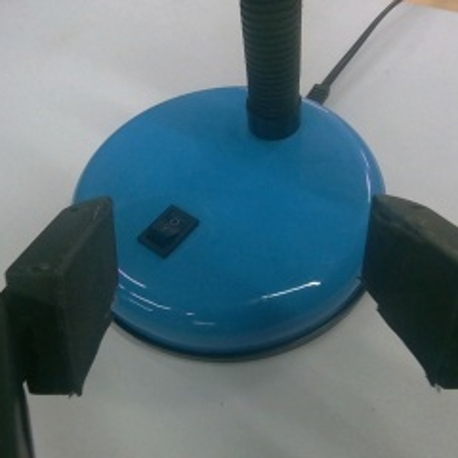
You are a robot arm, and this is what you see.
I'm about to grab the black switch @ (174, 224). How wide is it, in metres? Roughly 0.019m.
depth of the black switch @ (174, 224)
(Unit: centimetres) That's 16.7cm.
